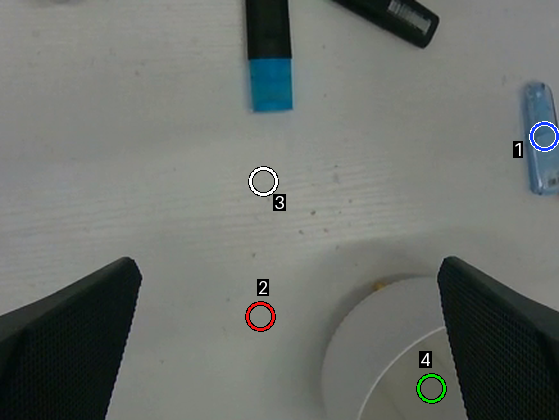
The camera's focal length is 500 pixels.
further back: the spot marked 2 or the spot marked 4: spot marked 2
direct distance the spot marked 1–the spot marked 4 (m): 0.20
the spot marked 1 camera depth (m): 0.36
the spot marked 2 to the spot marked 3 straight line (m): 0.10
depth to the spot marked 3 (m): 0.34
